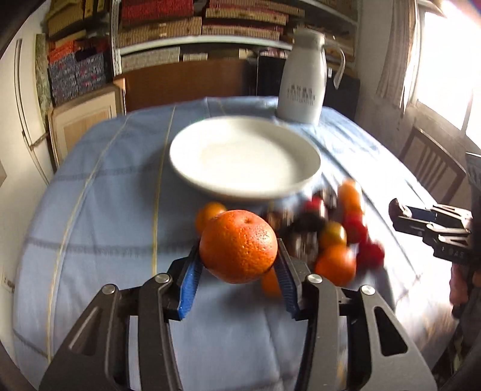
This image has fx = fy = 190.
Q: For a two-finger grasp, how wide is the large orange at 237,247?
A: 4.2 centimetres
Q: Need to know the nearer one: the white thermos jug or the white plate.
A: The white plate
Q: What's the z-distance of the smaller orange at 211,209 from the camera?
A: 19.5 centimetres
